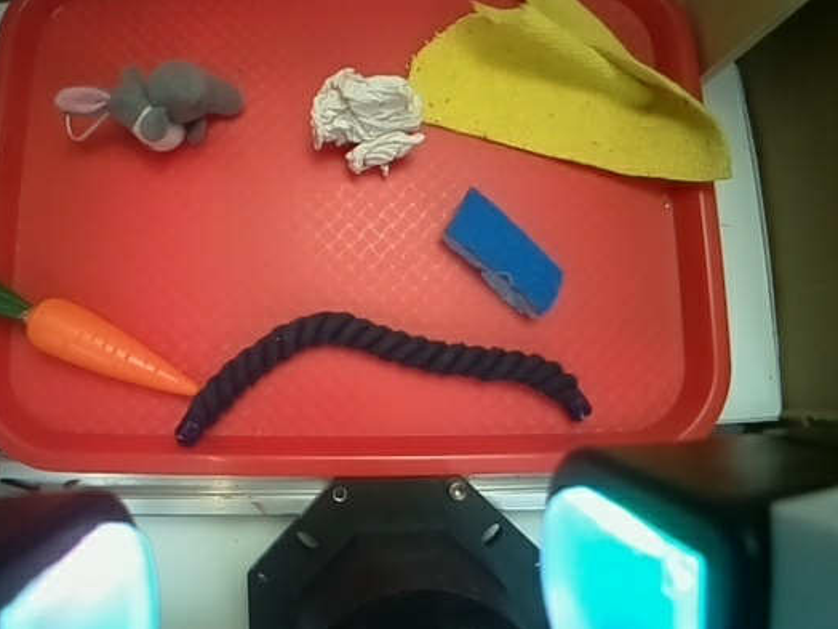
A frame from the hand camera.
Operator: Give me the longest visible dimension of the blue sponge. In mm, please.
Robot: 71
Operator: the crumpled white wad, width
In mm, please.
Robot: 54
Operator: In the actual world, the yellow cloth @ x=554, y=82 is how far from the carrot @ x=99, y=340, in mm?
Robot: 275
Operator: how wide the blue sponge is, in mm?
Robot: 32
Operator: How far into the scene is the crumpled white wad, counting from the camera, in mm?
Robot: 253
